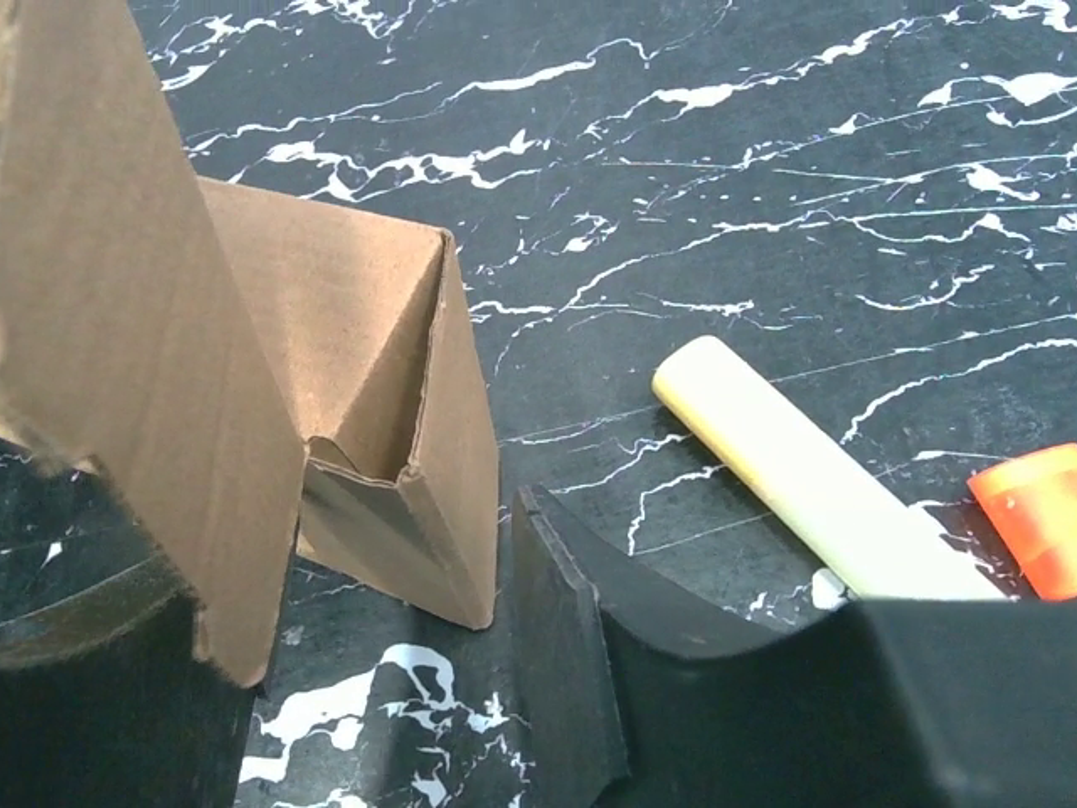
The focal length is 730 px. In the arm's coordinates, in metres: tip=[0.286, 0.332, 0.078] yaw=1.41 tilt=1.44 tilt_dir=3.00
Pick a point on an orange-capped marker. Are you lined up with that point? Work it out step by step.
Orange-capped marker: at (1067, 526)
Spot straight below the gripper: (398, 497)
Gap right in the picture ≈ 0.147 m
Gap up in the picture ≈ 0.000 m
Picture right, in the arm's axes = (cos(yaw), sin(yaw)) = (cos(1.41), sin(1.41)) = (0.160, 0.987)
Picture up, in the arm's axes = (-sin(yaw), cos(yaw)) = (-0.987, 0.160)
Move = gap right × picture right + gap up × picture up = 0.147 × (0.160, 0.987) + 0.000 × (-0.987, 0.160) = (0.024, 0.145) m
New position = tip + move = (0.286, 0.332) + (0.024, 0.145) = (0.310, 0.477) m
Distance to move = √(0.024² + 0.145²) = 0.147 m
Lined up (within 0.02 m)? 0.147 ≥ 0.02, so no
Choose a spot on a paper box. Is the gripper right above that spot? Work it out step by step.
Paper box: at (201, 332)
Spot straight below the gripper: (398, 497)
Gap right in the picture ≈ -0.005 m
Gap up in the picture ≈ -0.016 m, after correcting for the viewing angle (in raw pixels, the point is above the landing spot)
Picture right, in the arm's axes = (cos(yaw), sin(yaw)) = (cos(1.41), sin(1.41)) = (0.160, 0.987)
Picture up, in the arm's axes = (-sin(yaw), cos(yaw)) = (-0.987, 0.160)
Move = gap right × picture right + gap up × picture up = -0.005 × (0.160, 0.987) + (-0.016) × (-0.987, 0.160) = (0.015, -0.007) m
New position = tip + move = (0.286, 0.332) + (0.015, -0.007) = (0.301, 0.325) m
Distance to move = √(0.015² + (-0.007)²) = 0.017 m
Lined up (within 0.02 m)? 0.017 < 0.02, so yes
